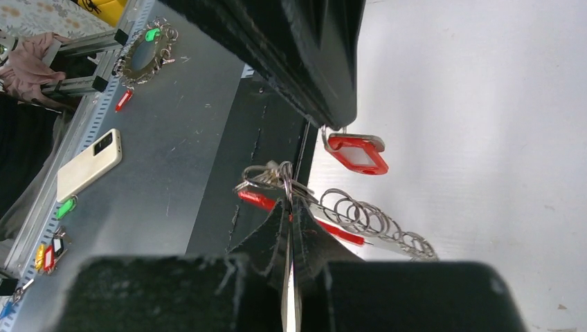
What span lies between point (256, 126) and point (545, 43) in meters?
0.338

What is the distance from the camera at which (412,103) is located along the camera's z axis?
0.337m

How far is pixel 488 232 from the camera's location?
0.265 metres

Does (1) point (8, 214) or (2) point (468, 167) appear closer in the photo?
(2) point (468, 167)

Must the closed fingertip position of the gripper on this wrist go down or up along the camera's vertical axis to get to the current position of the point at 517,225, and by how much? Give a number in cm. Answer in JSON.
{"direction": "down", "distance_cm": 3.2}

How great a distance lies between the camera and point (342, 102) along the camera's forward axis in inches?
4.37

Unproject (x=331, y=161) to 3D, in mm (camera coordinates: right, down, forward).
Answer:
(44, -8, 355)

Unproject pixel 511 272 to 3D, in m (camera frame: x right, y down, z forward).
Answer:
(0.183, 0.088, 0.248)

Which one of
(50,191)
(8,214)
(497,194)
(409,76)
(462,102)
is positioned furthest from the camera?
(8,214)

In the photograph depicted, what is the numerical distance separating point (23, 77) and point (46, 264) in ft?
1.655

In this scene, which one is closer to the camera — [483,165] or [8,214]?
[483,165]

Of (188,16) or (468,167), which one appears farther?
(468,167)

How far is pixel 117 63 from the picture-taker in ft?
2.159

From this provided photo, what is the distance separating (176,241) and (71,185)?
302 mm

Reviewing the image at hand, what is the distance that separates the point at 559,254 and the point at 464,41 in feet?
0.771

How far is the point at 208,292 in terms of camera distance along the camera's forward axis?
0.031m

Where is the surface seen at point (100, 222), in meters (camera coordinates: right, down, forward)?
(-0.327, 0.091, 0.501)

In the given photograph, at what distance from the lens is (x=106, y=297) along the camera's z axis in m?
0.031

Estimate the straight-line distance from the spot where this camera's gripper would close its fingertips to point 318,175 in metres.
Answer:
0.209

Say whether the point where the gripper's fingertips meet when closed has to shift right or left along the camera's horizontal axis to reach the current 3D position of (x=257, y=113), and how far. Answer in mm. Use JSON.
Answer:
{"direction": "left", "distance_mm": 51}

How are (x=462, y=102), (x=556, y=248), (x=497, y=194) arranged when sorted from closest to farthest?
(x=556, y=248)
(x=497, y=194)
(x=462, y=102)

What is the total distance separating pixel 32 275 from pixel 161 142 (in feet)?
1.117

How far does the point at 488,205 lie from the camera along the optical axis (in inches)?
10.70

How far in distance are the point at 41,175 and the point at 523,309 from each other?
974mm

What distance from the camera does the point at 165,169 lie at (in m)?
0.478

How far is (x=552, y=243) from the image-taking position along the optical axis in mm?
244

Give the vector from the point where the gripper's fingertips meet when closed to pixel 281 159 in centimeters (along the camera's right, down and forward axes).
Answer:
(-1.5, -3.0, 23.8)
